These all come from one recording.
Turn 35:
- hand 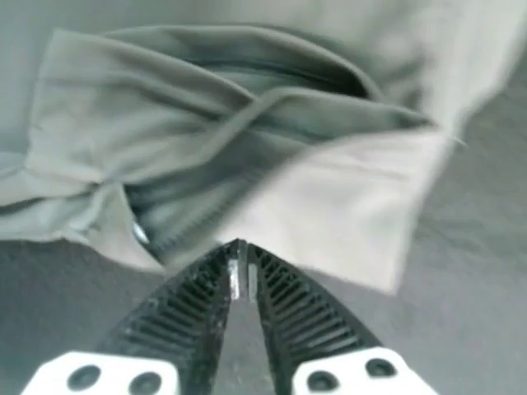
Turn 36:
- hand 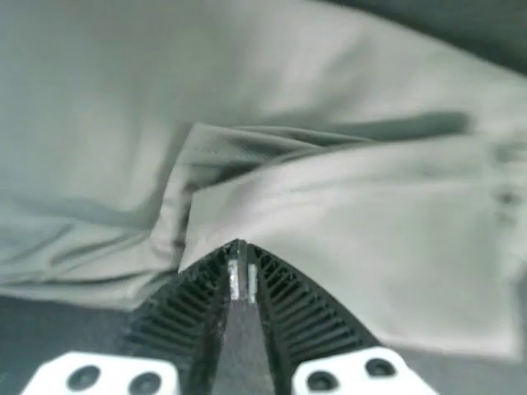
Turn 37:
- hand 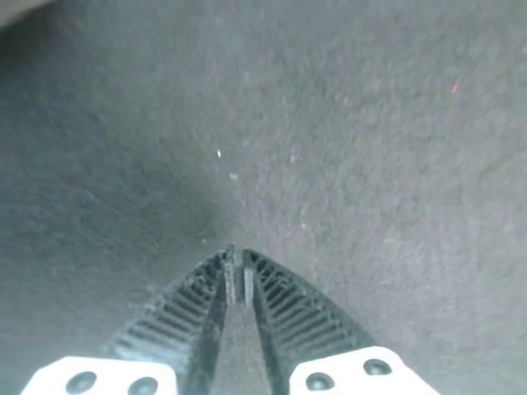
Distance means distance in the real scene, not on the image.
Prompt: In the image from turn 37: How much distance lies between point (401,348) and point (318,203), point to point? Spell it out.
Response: three inches

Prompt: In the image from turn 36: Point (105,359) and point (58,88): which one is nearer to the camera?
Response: point (105,359)

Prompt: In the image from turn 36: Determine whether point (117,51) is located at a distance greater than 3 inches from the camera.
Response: yes

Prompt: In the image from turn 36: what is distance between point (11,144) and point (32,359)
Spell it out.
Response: five inches

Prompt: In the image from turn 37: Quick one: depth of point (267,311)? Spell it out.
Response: four inches

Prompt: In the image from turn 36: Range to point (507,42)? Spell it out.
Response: six inches

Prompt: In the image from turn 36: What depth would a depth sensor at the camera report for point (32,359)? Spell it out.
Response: eight inches

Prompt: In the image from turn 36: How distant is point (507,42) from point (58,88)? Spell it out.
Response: seven inches

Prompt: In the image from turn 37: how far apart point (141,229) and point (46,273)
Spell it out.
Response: two inches

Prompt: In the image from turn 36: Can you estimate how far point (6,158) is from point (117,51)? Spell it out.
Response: three inches

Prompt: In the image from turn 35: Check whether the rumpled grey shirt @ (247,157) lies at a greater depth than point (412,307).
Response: no

